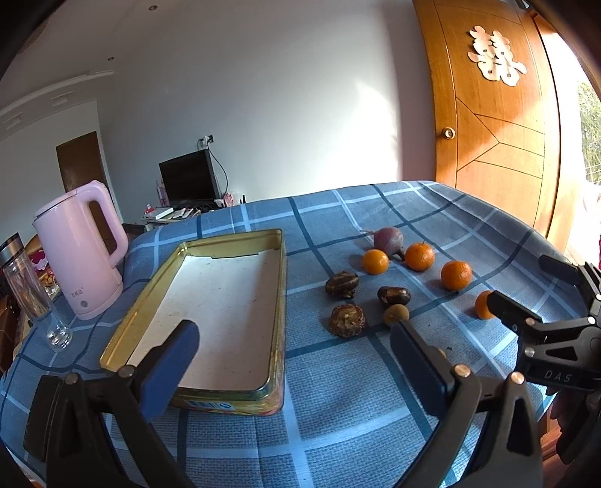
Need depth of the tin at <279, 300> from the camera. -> Close to 23.7 centimetres.
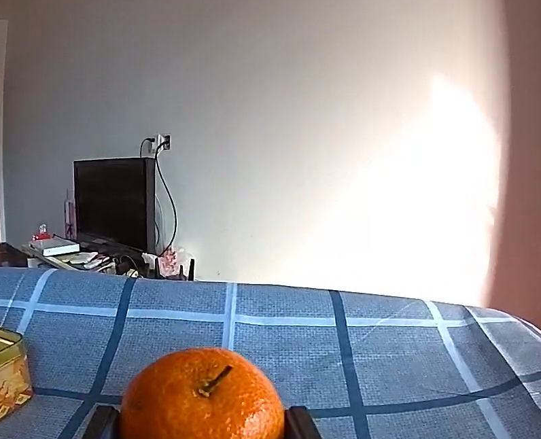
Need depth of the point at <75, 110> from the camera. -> Close to 256.8 centimetres.
